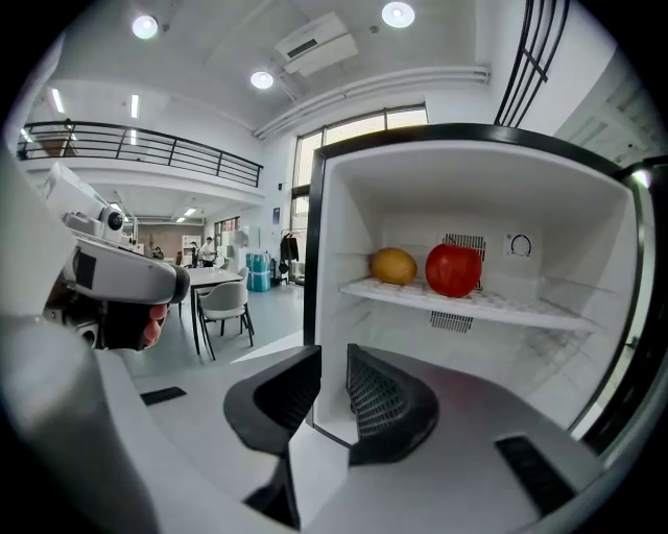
<question>Looking at this photo, what's the depth of the yellow round fruit at (394, 264) (m)? A rough figure will do. Answer in JSON.</question>
<answer>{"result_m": 0.2}</answer>
<question>Which would the camera see as farther away: pixel (373, 268) or the red round fruit at (454, 269)? Answer in JSON.</question>
<answer>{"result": "pixel (373, 268)"}</answer>
<question>Is pixel (402, 242) out past 0.7 metres from the camera? Answer in JSON.</question>
<answer>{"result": false}</answer>
<question>how far is the red round fruit at (454, 269) from the yellow round fruit at (394, 264) in real life
Answer in m. A rough figure will do. Answer in JSON.</question>
<answer>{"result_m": 0.1}</answer>
